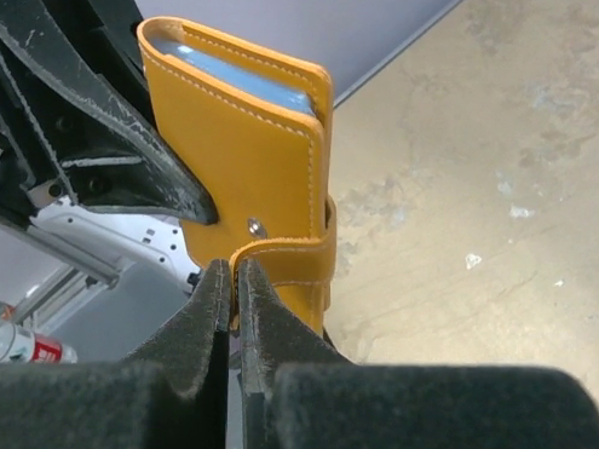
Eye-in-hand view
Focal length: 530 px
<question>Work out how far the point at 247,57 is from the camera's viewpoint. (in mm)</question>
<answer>The depth is 148 millimeters.</answer>
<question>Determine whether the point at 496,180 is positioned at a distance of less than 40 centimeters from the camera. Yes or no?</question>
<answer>no</answer>
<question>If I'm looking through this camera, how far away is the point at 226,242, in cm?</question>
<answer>That's 19.6 centimeters.</answer>
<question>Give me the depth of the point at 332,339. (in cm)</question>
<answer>About 62.5 centimeters from the camera.</answer>
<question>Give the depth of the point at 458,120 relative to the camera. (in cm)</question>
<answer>The camera is 67.7 centimeters from the point at 458,120.</answer>
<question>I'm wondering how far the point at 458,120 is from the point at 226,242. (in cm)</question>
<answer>Just about 54.7 centimeters.</answer>
